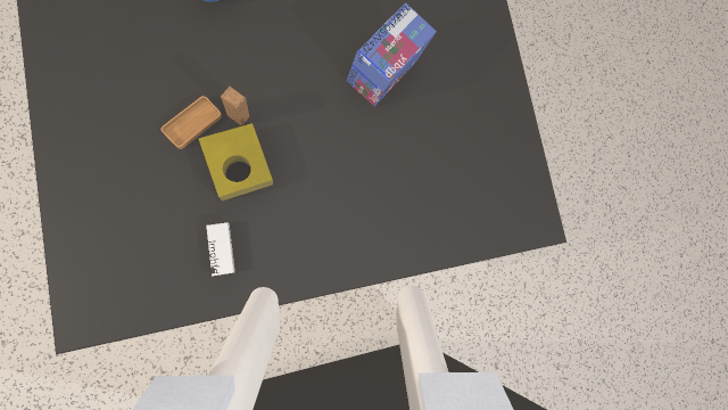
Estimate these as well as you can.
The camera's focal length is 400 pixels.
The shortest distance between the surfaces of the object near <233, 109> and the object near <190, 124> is 0.8 cm.
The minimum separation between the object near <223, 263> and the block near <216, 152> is 3.1 cm.
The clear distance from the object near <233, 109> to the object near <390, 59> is 14.9 cm.
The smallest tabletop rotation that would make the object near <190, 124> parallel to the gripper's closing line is 44°.
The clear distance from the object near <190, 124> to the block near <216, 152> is 1.3 cm.
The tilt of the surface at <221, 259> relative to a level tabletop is 0°.
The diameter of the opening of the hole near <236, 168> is 3.5 cm.
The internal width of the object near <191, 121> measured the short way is 3.2 cm.
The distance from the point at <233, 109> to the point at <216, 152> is 5.7 cm.
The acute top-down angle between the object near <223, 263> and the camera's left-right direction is 81°.
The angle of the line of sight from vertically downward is 14°.
